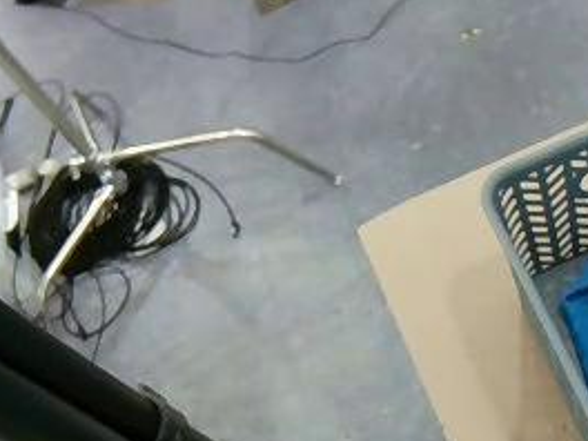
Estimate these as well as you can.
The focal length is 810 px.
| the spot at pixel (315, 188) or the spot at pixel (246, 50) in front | the spot at pixel (315, 188) |
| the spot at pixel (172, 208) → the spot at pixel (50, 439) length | 1.7 metres |
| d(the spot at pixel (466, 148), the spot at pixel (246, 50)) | 0.7 metres |
